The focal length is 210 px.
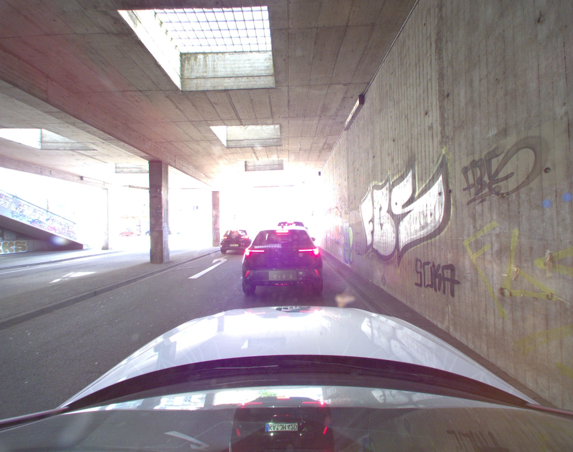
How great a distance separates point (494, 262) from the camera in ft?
7.07

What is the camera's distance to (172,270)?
7558mm

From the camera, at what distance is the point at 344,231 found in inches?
316

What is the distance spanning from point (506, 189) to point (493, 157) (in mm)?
357

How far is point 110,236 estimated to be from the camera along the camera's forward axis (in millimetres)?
15757

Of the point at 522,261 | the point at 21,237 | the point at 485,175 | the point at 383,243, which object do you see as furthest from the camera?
the point at 21,237

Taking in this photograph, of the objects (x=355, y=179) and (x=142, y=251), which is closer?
(x=355, y=179)

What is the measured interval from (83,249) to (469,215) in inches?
853

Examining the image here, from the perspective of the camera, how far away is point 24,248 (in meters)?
13.6

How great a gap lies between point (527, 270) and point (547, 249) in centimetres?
25

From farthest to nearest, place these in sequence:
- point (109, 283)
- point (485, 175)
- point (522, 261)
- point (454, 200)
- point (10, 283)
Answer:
point (10, 283), point (109, 283), point (454, 200), point (485, 175), point (522, 261)

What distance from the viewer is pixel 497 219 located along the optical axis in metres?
2.11

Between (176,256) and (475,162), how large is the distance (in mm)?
11274

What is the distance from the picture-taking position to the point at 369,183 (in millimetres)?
5391

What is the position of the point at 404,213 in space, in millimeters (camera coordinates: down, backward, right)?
(-192, -3741, 1992)

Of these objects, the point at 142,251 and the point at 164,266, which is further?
the point at 142,251

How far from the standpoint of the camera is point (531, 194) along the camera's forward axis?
71.5 inches

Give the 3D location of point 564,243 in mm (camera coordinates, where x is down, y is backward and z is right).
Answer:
(143, -1605, 2049)

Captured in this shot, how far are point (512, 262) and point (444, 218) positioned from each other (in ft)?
3.07

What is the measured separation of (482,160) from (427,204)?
100cm

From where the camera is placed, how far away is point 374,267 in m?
5.19

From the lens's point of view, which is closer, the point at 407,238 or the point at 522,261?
the point at 522,261

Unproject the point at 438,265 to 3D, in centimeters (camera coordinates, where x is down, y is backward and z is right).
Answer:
(56, -298, 205)
